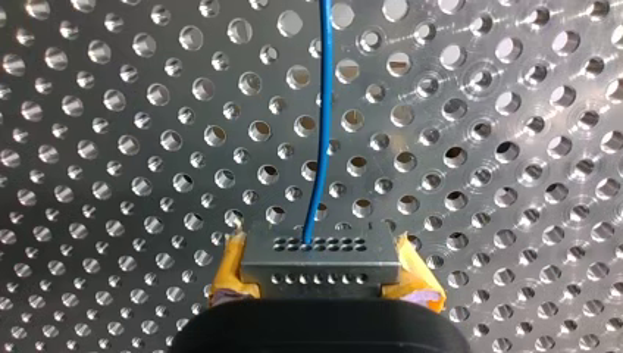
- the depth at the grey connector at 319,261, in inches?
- 4.4 in
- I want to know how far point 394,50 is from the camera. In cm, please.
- 17.0 cm
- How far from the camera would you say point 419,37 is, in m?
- 0.168 m
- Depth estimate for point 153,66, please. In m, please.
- 0.183 m
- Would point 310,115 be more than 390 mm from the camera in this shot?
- nope
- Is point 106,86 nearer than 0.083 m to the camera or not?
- nope
